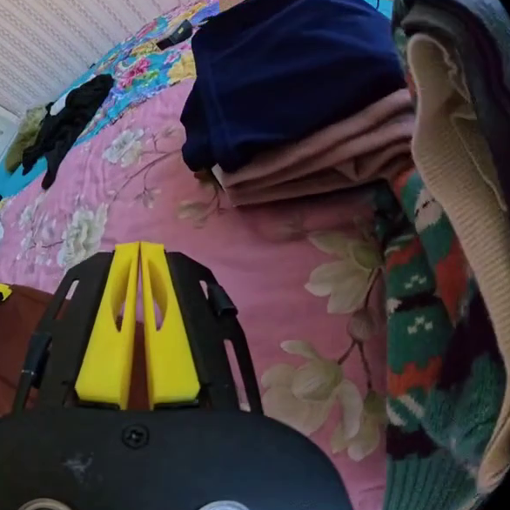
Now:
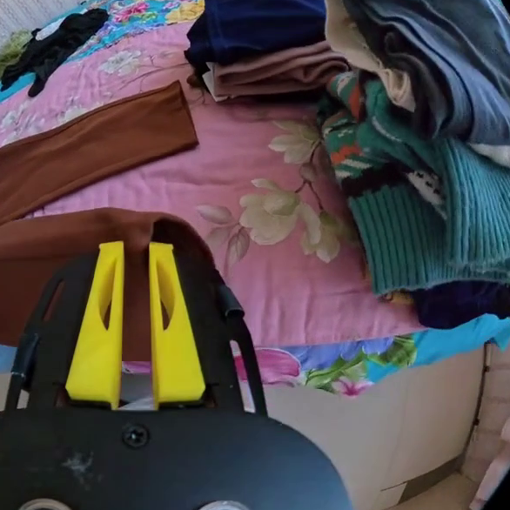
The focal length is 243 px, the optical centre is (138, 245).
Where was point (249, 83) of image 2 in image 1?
[272, 187]
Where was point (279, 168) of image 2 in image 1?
[320, 323]
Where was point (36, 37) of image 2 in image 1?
[51, 112]
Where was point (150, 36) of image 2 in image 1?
[153, 105]
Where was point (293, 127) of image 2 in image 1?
[341, 245]
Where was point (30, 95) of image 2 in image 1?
[44, 187]
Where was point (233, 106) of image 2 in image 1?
[257, 215]
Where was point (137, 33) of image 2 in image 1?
[140, 102]
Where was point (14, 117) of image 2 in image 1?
[30, 214]
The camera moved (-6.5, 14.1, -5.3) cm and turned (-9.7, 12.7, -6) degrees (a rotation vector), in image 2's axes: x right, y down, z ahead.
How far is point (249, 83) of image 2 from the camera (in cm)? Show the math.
Same point in image 1: (272, 187)
Lens distortion: too large to triangulate
Depth ≈ 27.2 cm
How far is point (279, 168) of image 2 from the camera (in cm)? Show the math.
Same point in image 1: (320, 323)
Lens distortion: too large to triangulate
Depth ≈ 25.6 cm
